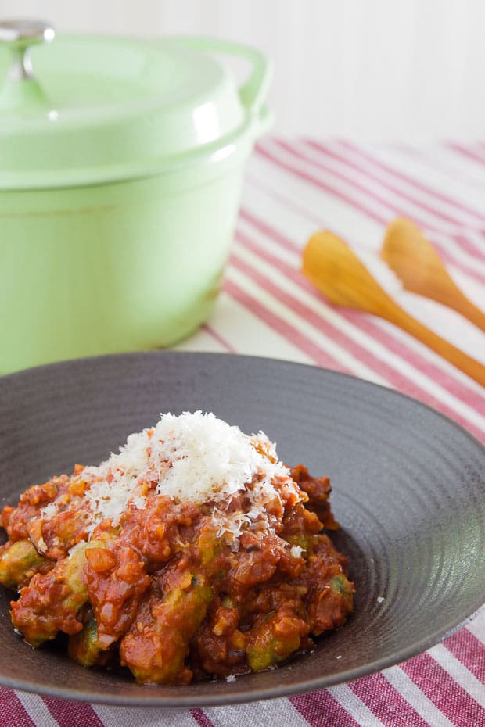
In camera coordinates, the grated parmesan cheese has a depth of 55.0 cm.
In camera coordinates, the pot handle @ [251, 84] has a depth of 81.1 cm.
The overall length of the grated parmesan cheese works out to 9.5 cm.
